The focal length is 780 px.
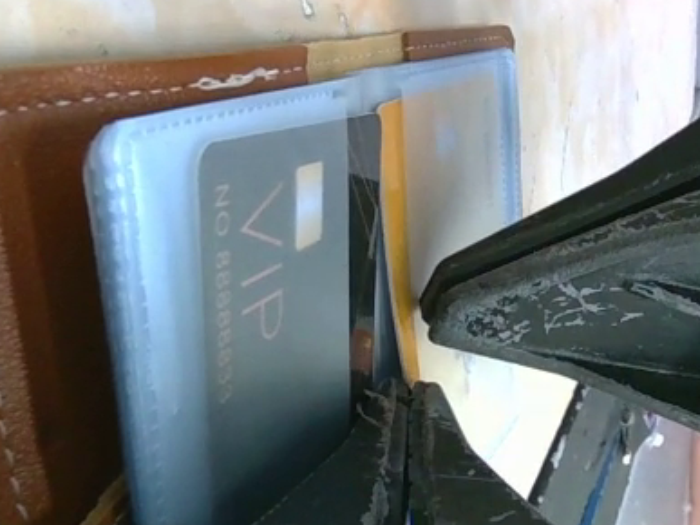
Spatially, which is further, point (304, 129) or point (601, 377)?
point (601, 377)

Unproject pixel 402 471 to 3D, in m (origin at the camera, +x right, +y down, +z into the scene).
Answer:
(0.007, 0.027, 0.101)

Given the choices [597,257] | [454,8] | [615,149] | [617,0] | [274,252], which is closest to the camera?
[274,252]

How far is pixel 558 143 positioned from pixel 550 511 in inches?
5.30

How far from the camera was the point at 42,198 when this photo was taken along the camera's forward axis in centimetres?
7.4

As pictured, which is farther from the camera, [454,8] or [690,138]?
[454,8]

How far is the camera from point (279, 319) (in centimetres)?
9.9

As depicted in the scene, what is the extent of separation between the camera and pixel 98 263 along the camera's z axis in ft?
0.241

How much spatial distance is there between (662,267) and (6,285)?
4.15 inches

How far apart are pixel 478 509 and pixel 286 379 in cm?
3.1

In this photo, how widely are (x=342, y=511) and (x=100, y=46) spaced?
0.182 feet

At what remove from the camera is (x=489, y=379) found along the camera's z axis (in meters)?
0.208

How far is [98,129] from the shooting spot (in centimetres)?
7.9

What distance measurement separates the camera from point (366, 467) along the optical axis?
9.7cm

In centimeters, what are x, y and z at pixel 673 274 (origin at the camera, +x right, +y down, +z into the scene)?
(5.7, 0.2, 13.4)

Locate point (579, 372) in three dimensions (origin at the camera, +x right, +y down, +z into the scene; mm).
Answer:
(44, 21, 145)

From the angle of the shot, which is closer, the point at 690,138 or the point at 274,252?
the point at 274,252

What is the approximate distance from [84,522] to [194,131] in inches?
1.63

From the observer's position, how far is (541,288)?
132 millimetres

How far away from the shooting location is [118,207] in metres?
0.071

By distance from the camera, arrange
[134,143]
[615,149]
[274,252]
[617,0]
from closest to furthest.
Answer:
1. [134,143]
2. [274,252]
3. [617,0]
4. [615,149]

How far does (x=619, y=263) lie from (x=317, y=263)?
56 mm

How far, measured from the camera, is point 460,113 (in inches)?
6.31
